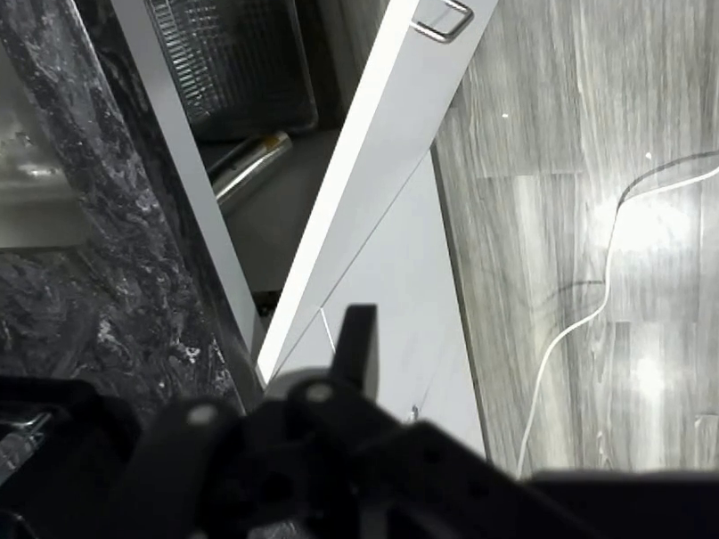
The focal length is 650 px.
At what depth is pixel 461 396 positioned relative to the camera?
5.295 feet

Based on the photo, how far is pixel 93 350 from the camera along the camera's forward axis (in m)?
0.73

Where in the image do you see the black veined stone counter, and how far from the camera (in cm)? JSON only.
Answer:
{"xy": [77, 314], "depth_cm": 70.6}

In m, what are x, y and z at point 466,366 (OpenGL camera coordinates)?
(0.271, -0.245, -1.634)

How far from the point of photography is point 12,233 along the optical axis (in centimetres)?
72.8

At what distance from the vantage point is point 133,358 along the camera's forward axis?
0.71 m

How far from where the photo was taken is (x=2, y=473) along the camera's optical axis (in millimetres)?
704

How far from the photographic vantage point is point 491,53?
1259 millimetres

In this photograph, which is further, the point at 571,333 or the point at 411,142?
the point at 571,333

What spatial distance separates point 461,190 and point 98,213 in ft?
3.12

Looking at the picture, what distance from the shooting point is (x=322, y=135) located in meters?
1.45

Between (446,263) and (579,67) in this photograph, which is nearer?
(579,67)

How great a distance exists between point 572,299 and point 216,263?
3.473 ft

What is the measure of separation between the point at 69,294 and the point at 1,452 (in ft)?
0.57

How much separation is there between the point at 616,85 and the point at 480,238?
45.2cm

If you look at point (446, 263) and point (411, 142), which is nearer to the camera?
point (411, 142)

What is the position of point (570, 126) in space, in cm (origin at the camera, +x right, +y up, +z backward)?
(42.9, 29.2, -128.6)

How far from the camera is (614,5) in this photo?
114.2cm
